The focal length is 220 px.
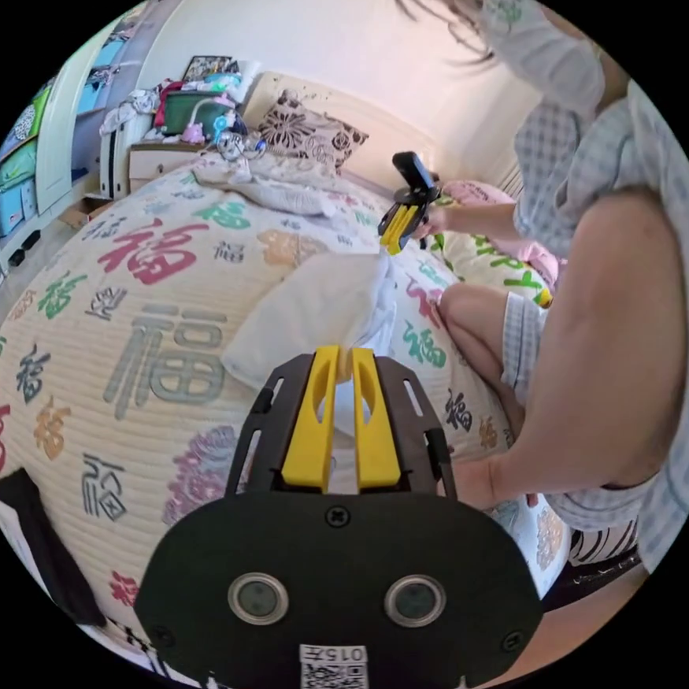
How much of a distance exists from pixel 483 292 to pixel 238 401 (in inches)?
24.39

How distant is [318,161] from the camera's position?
1.09 meters

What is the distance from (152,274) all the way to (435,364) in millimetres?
596

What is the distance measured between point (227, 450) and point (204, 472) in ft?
0.12

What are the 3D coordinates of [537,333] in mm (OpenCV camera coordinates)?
(478, -27, 425)

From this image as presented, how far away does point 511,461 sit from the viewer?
1.006ft

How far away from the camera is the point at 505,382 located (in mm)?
493

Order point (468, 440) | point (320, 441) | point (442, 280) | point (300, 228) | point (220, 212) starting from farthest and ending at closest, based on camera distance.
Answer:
point (442, 280), point (300, 228), point (220, 212), point (468, 440), point (320, 441)

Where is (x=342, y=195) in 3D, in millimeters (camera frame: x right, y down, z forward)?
(-9, -823, 1068)

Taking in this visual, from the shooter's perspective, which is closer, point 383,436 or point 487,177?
point 383,436

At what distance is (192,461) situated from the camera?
0.19 m

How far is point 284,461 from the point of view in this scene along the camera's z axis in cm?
6.6

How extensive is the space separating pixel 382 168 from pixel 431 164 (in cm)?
51.2

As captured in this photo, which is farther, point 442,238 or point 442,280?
point 442,238

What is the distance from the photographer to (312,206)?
68.2 centimetres

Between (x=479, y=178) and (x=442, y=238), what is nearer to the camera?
(x=442, y=238)

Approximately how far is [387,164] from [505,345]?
1.90 meters

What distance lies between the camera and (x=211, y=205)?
507mm

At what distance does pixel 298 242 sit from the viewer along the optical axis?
55.1 cm

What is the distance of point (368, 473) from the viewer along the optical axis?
6.2 centimetres

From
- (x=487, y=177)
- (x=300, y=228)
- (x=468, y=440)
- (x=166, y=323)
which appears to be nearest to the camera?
(x=166, y=323)

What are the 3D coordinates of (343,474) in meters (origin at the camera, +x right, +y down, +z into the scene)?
(-0.001, 0.164, 0.253)

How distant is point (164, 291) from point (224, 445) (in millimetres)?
274
